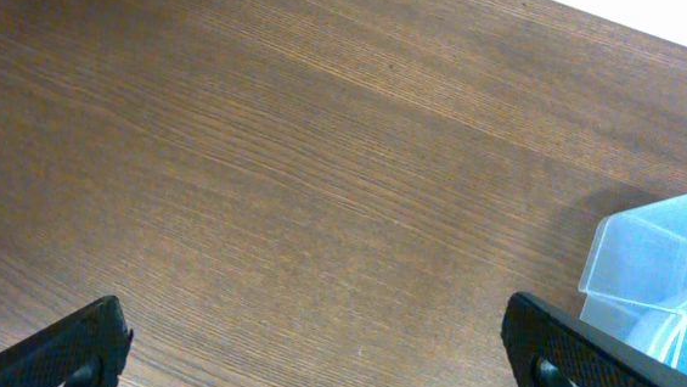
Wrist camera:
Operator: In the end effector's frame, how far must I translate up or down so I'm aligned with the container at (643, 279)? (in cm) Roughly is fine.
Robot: Move the gripper 13cm down.
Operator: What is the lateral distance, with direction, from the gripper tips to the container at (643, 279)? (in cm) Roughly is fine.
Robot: Roughly 25cm to the right.
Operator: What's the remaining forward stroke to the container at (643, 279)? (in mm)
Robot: About 169mm along the axis.
